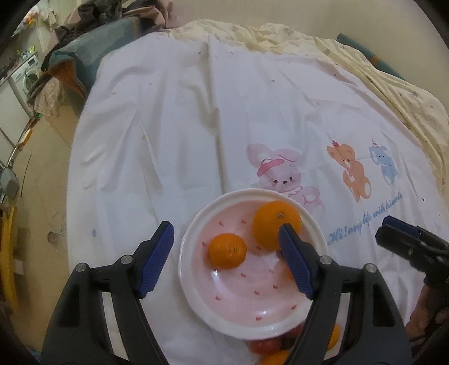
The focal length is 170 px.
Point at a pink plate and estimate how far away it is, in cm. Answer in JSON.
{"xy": [252, 194], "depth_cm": 23.4}
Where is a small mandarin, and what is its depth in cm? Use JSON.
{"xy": [227, 250], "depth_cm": 18.2}
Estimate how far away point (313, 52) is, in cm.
63.6
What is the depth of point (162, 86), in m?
0.336
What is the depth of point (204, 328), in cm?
14.9
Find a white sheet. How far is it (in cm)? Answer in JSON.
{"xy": [196, 126], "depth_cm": 28.9}
